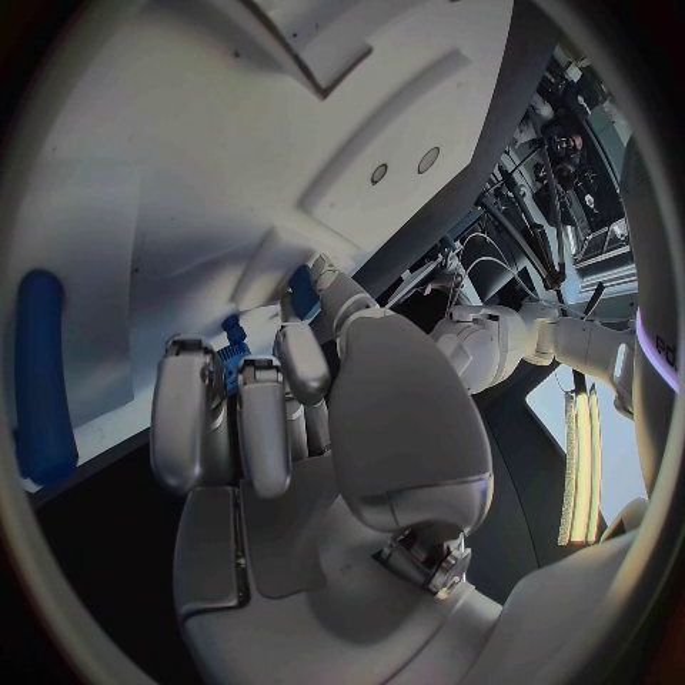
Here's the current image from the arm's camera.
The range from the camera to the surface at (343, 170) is 80 mm.
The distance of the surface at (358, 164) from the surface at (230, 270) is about 80 mm.
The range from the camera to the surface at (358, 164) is 80 mm.
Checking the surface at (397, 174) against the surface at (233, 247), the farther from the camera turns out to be the surface at (397, 174).
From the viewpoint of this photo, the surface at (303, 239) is 111 mm away.
